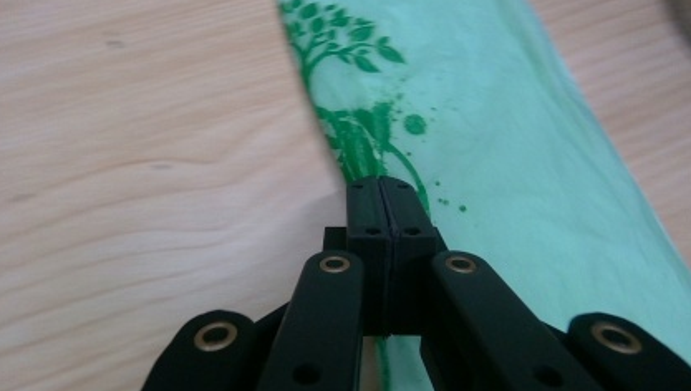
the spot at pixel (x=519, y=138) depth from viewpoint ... 5.0 inches
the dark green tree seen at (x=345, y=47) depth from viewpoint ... 5.7 inches
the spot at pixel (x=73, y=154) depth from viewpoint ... 5.0 inches
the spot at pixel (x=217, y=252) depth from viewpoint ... 4.4 inches
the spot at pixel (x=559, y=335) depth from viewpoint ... 2.4 inches
